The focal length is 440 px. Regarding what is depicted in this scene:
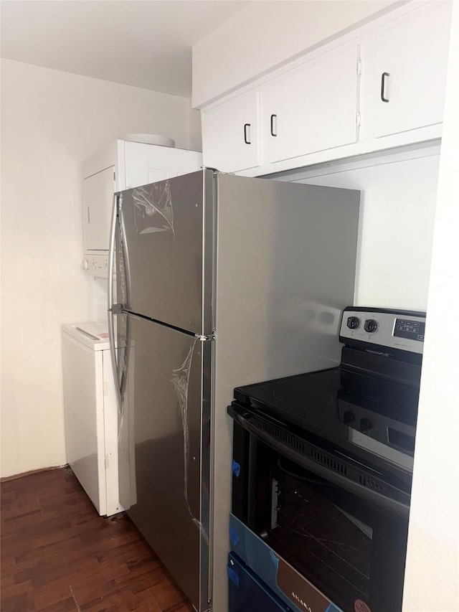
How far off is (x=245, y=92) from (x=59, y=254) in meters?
1.50

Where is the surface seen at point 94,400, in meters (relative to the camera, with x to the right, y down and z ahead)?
(-0.67, 0.47, 2.19)

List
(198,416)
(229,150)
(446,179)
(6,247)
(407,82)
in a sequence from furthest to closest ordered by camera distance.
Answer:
1. (6,247)
2. (229,150)
3. (198,416)
4. (407,82)
5. (446,179)

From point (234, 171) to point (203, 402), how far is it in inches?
41.6

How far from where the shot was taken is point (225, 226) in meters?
1.44

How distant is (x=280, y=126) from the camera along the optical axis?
1.72 metres

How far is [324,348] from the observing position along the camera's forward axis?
1777 millimetres

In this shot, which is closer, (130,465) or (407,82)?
(407,82)

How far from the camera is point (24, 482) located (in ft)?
8.61

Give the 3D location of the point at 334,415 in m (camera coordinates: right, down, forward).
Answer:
(0.32, 0.33, 1.35)

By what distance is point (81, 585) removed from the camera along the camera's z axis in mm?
1838

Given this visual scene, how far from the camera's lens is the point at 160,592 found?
1807 millimetres

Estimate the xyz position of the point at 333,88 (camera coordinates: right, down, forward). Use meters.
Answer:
(0.35, -0.74, 1.49)

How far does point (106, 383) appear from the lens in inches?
86.0

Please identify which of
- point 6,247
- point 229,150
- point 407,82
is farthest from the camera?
point 6,247

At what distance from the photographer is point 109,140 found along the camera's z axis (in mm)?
2779

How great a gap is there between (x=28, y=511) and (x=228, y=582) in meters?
1.29

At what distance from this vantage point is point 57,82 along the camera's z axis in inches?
102

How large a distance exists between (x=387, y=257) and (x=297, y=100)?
681 mm

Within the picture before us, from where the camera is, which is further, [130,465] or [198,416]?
[130,465]

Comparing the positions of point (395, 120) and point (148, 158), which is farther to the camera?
point (148, 158)

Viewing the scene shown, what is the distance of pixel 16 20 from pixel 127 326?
57.1 inches

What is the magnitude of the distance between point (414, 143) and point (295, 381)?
89 centimetres
